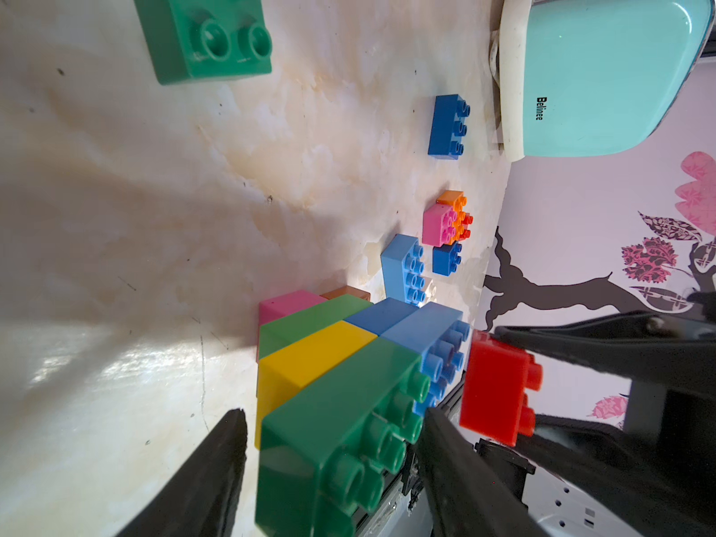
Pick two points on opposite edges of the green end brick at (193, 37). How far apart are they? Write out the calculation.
Real size ≈ 3.4 cm
Edges: (147, 42), (267, 31)
Apparent size = √((267 - 147)² + (42 - 31)²) = 121 px
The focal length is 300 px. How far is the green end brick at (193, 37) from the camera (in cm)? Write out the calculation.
Depth = focal length × real size / apparent size = 300 × 3.4 / 121 = 8.4 cm
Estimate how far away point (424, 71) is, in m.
0.237
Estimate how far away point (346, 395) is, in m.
0.085
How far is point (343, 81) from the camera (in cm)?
16.0
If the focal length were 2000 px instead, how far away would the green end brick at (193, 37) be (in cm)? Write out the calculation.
Depth = focal length × real size / apparent size = 2000 × 3.4 / 121 = 56.2 cm
